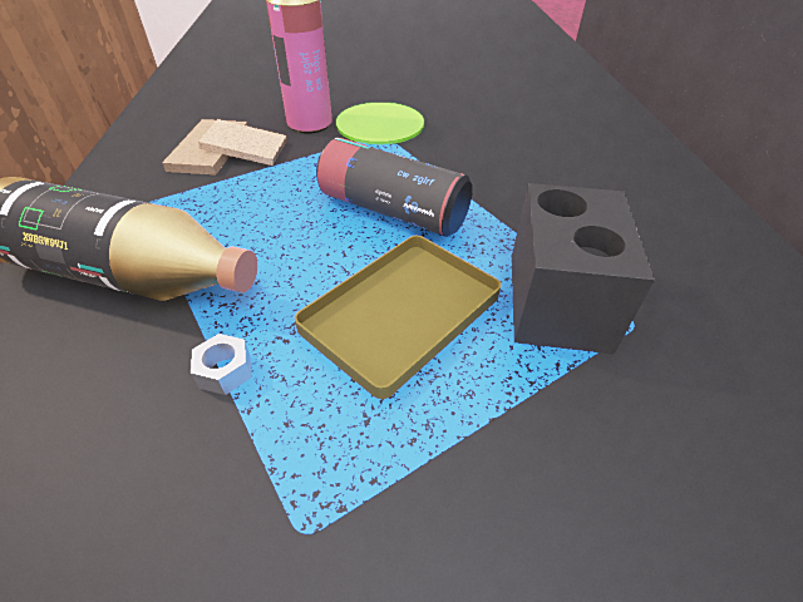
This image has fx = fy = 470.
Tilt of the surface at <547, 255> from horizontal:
0 degrees
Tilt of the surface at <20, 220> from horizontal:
41 degrees
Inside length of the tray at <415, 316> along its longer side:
13 centimeters
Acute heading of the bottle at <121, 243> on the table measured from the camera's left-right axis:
17 degrees
